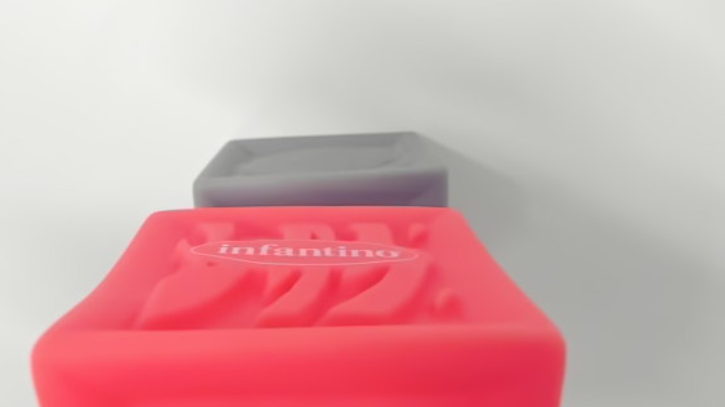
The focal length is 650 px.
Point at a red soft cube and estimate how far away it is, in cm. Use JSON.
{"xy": [300, 396], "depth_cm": 7.0}
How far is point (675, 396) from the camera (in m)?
0.207
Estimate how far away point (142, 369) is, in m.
0.068
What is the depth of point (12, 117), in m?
0.182
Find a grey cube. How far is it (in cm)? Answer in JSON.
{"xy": [323, 170], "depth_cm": 13.9}
